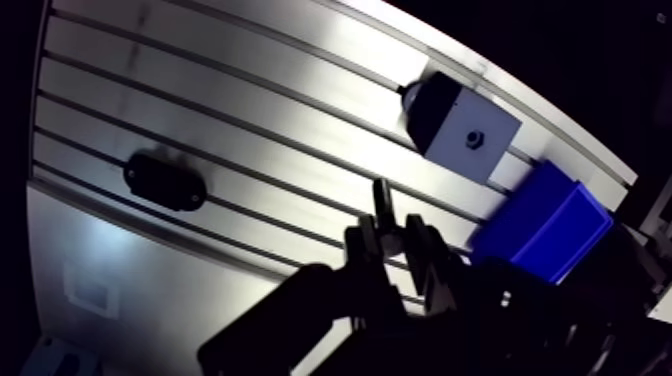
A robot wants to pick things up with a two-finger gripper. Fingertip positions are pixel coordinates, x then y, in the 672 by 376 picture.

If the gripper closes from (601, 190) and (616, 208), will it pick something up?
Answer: No

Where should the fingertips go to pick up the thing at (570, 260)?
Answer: [[571, 205], [598, 184]]

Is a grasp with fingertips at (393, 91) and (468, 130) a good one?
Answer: No

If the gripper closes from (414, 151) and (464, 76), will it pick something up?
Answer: Yes

